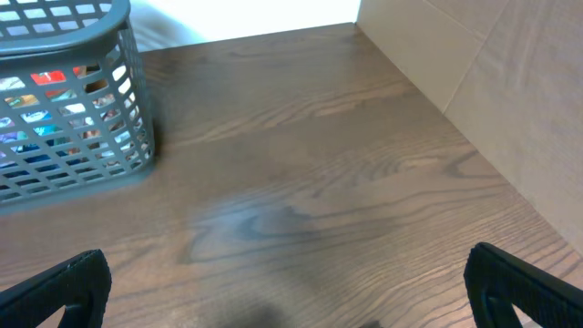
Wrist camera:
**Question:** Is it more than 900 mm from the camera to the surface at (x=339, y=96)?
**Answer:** No.

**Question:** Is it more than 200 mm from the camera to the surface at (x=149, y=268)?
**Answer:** Yes.

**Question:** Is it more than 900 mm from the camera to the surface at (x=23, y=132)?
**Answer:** No.

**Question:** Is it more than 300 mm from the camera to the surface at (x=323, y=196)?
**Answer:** Yes.

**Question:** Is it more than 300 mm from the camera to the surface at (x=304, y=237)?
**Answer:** Yes.

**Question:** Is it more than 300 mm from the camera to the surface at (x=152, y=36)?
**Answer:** Yes.

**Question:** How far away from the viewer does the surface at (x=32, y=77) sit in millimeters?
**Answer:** 291

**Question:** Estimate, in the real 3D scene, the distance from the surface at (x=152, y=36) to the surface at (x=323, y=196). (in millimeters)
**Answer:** 586

